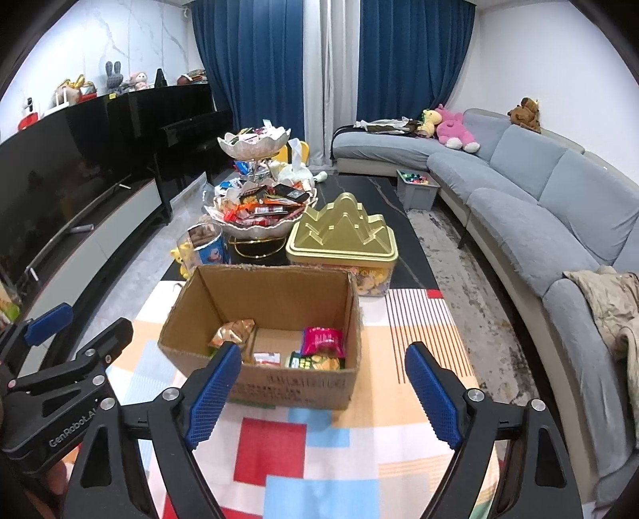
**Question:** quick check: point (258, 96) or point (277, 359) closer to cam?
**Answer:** point (277, 359)

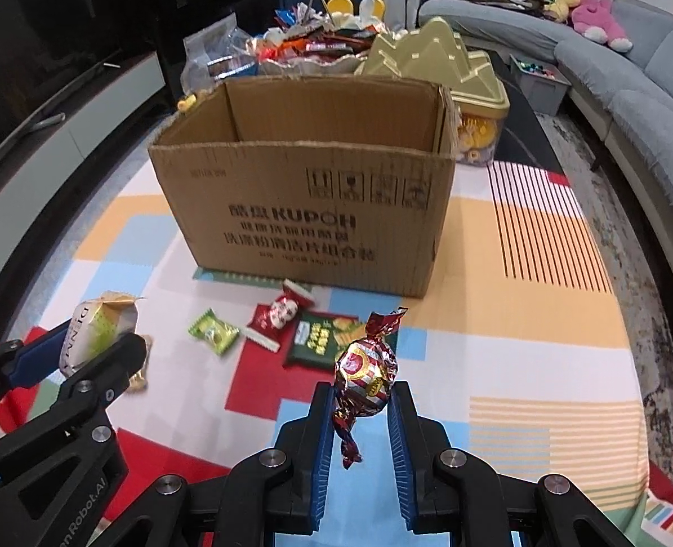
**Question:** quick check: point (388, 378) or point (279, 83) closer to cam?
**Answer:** point (388, 378)

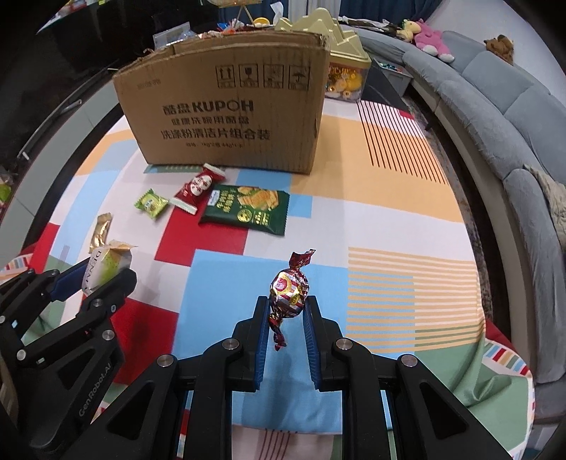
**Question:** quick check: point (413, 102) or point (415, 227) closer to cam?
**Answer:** point (415, 227)

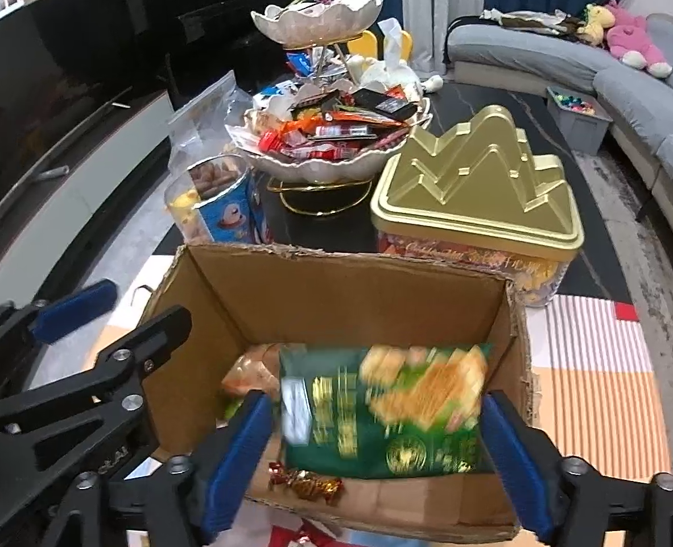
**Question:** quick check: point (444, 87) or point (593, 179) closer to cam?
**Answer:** point (444, 87)

